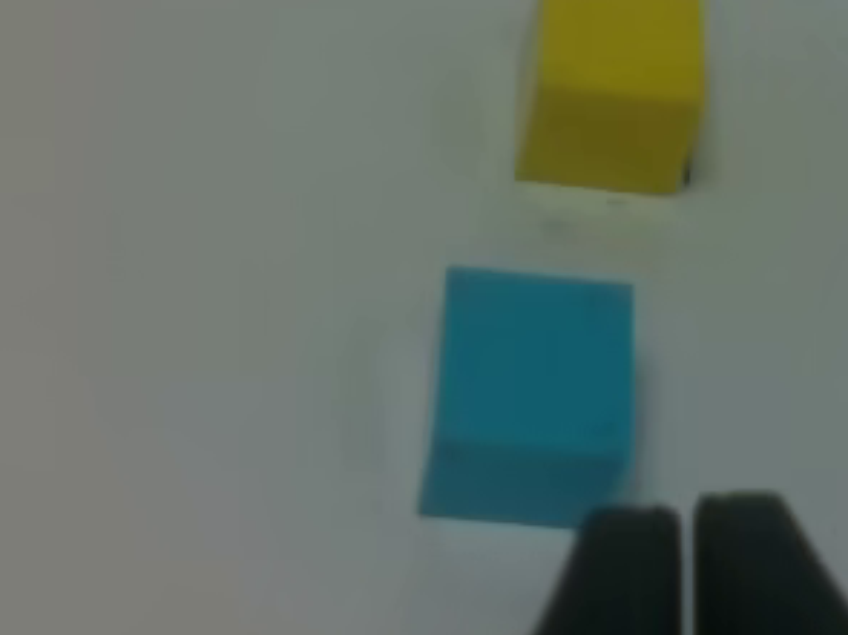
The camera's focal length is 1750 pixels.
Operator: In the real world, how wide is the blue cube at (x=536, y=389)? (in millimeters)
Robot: Somewhere near 40 millimeters.
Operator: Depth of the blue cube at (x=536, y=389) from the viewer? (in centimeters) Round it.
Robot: 36 centimeters or so.
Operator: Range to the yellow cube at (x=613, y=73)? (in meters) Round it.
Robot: It's about 0.41 meters away.
